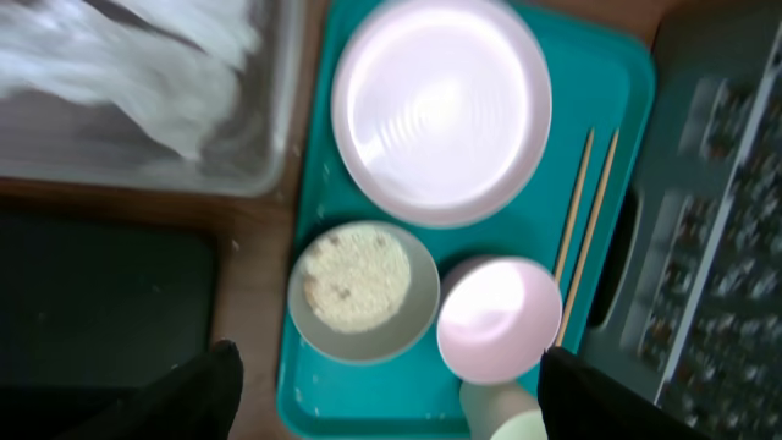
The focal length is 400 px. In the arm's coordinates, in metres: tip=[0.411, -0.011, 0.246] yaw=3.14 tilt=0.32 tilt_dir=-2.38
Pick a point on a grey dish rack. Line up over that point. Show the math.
Grey dish rack: at (682, 337)
Going straight down, the gripper lands at: (321, 193)
Offset right in the image: about 0.289 m
Offset up in the image: about -0.115 m
Image right, in the arm's axes = (cos(yaw), sin(yaw)) = (cos(3.14), sin(3.14)) = (-1.000, 0.002)
Image up, in the arm's axes = (-sin(yaw), cos(yaw)) = (-0.002, -1.000)
Move = offset right * image right + offset up * image up = 0.289 * (-1.000, 0.002) + (-0.115) * (-0.002, -1.000) = (-0.289, 0.116) m
Goal = tip + move = (0.411, -0.011) + (-0.289, 0.116) = (0.122, 0.105) m
Distance to move = sqrt((-0.289)^2 + 0.116^2) = 0.311 m
Lined up to begin with (within 0.02 m)? 0.311 >= 0.02, so no
